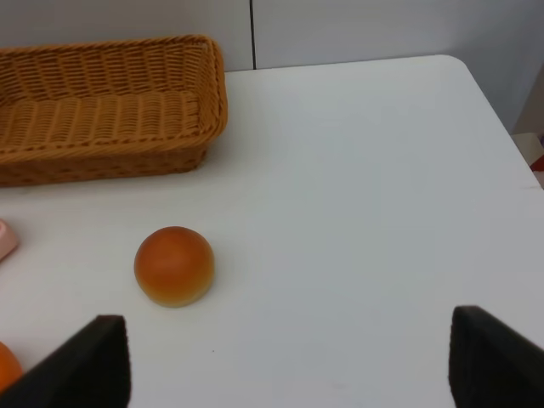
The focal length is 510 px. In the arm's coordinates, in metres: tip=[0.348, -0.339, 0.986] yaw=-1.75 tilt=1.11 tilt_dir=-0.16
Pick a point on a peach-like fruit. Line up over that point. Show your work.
Peach-like fruit: at (174, 266)
Spot straight below the gripper: below the picture
Gap right in the picture ≈ -0.091 m
Gap up in the picture ≈ 0.180 m
Picture right, in the arm's axes = (cos(yaw), sin(yaw)) = (cos(-1.75), sin(-1.75)) = (-0.178, -0.984)
Picture up, in the arm's axes = (-sin(yaw), cos(yaw)) = (0.984, -0.178)
Move = gap right · picture right + gap up · picture up = -0.091 · (-0.178, -0.984) + 0.180 · (0.984, -0.178) = (0.193, 0.058) m
New position = tip + move = (0.348, -0.339) + (0.193, 0.058) = (0.541, -0.281) m
Length of the move = √(0.193² + 0.058²) = 0.202 m
Lined up before moving (within 0.02 m)? 0.202 ≥ 0.02, so no
